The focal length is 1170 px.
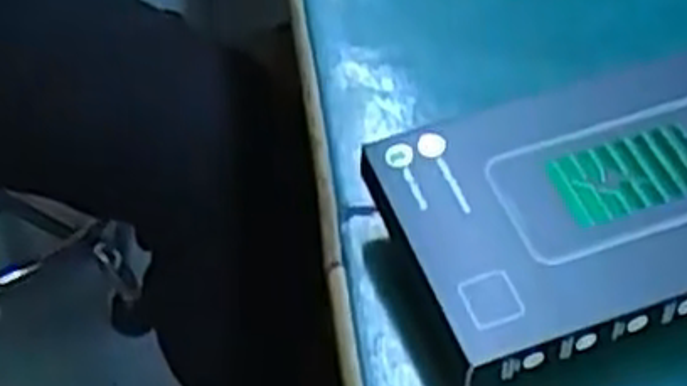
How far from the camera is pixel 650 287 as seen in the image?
0.290 metres

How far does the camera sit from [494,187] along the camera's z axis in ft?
1.019

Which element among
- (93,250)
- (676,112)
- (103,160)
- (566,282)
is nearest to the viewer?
(566,282)

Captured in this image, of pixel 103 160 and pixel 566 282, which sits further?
pixel 103 160

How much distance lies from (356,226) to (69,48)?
0.507 metres

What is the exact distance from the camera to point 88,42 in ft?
2.620

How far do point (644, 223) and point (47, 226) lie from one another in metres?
0.915

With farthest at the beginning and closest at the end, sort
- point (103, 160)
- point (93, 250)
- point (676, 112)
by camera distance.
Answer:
1. point (93, 250)
2. point (103, 160)
3. point (676, 112)

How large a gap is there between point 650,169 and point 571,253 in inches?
1.45

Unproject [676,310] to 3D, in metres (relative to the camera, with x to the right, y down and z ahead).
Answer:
(0.084, 0.030, 0.291)

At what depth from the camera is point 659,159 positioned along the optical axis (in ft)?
1.032

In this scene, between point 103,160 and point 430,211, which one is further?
point 103,160

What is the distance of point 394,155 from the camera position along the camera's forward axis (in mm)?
321

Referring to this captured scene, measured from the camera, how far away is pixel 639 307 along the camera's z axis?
289 mm

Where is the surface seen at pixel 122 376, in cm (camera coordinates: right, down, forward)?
(-22.5, 18.7, 120.1)

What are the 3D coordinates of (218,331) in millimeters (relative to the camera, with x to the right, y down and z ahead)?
(-85, 94, 796)

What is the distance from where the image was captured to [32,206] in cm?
113.5

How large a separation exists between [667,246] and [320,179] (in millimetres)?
108

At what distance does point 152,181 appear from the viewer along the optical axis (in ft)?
2.568

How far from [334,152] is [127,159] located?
454 millimetres

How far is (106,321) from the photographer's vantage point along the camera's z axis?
1.177 meters

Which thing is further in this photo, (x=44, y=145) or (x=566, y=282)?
(x=44, y=145)

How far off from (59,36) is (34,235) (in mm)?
397
